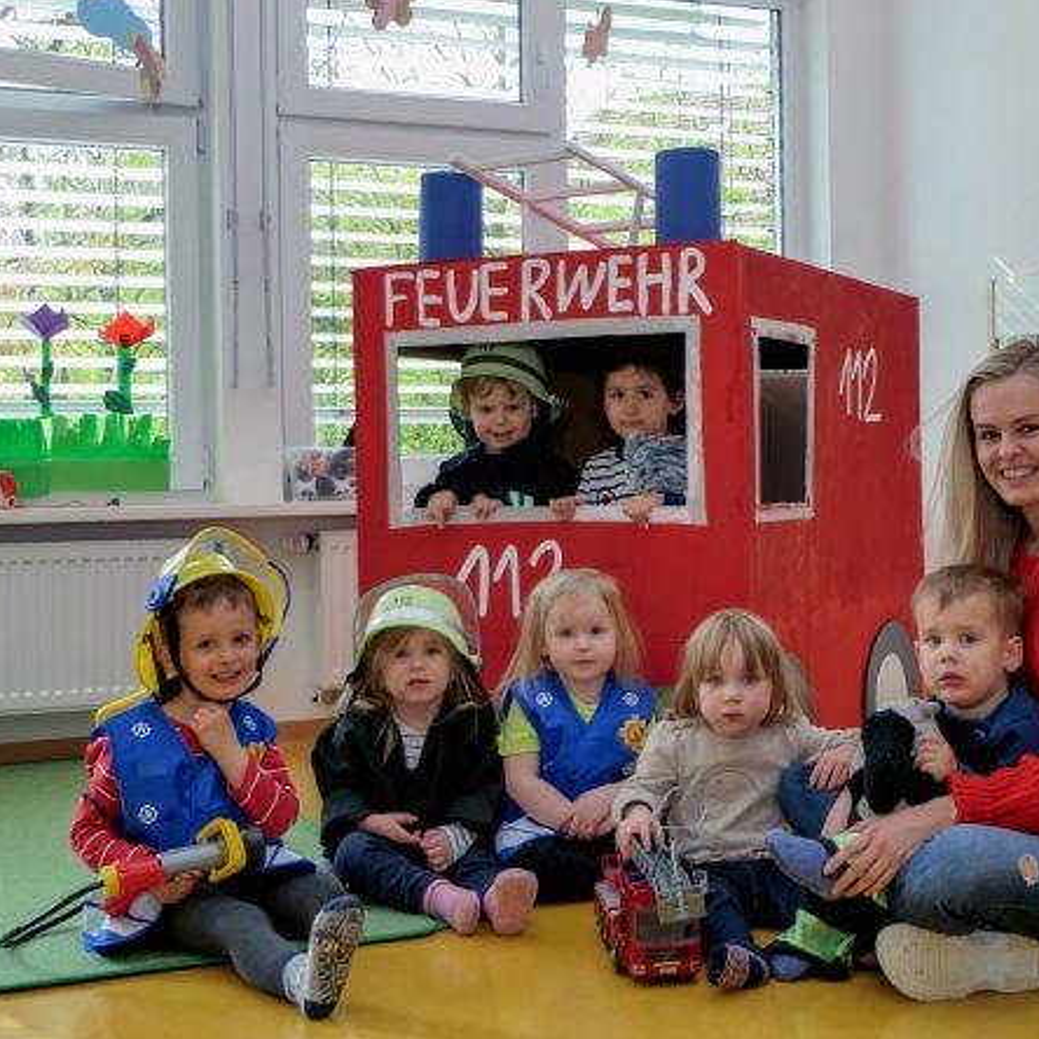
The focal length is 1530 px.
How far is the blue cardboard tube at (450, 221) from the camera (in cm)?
331.6
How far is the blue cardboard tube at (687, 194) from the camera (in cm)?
307.2
